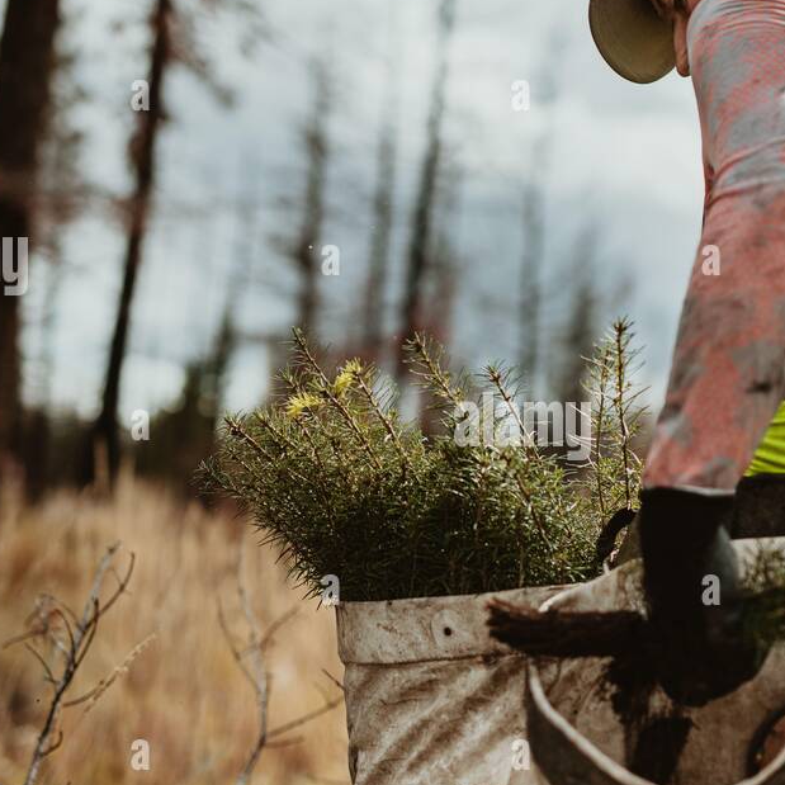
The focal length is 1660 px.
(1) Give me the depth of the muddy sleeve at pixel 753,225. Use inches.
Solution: Around 57.2 in
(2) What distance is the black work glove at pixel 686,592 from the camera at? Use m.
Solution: Around 1.455 m
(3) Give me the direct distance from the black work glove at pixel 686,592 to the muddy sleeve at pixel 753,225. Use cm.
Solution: Around 32.7 cm
